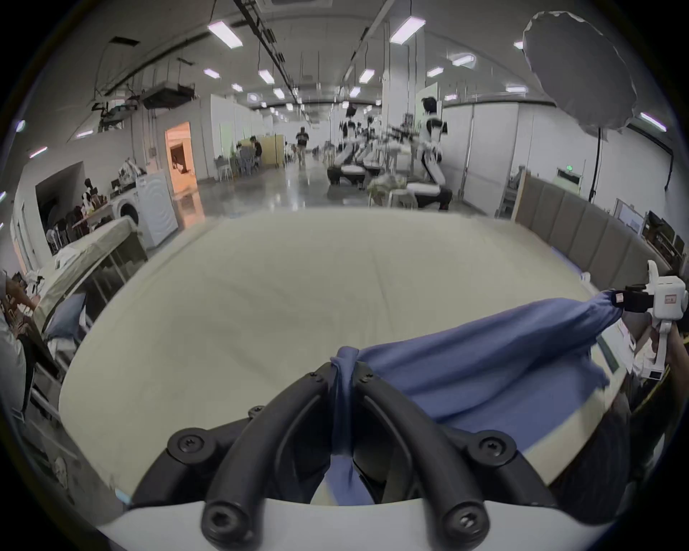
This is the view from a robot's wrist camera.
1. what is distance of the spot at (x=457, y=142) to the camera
Around 2.84 meters.
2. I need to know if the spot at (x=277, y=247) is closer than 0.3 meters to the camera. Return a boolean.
False
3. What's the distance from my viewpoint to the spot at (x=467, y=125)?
Maybe 2.43 meters.
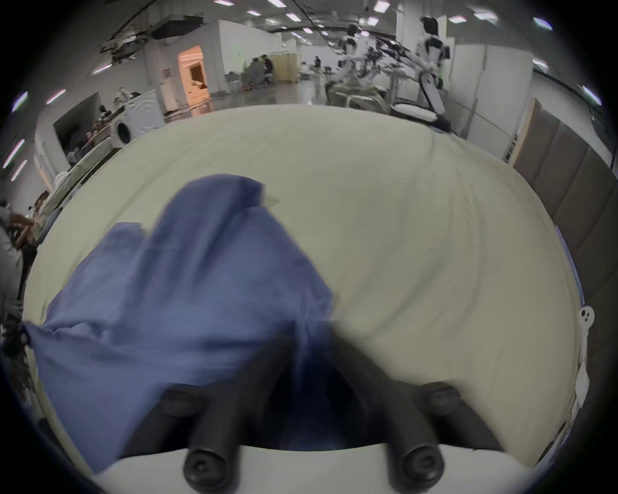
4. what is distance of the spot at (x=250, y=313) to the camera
Around 0.11 meters.
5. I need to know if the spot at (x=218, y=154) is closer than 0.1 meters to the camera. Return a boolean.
False
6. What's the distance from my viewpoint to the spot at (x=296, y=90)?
Maybe 3.82 meters.
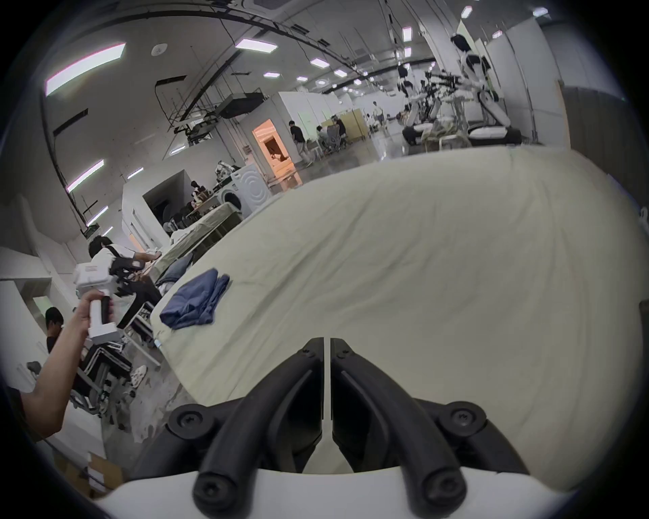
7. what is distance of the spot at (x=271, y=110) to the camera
Around 5.79 meters.
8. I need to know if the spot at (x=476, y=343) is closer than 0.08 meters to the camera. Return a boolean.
False
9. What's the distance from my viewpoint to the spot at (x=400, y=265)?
Maybe 0.30 meters.
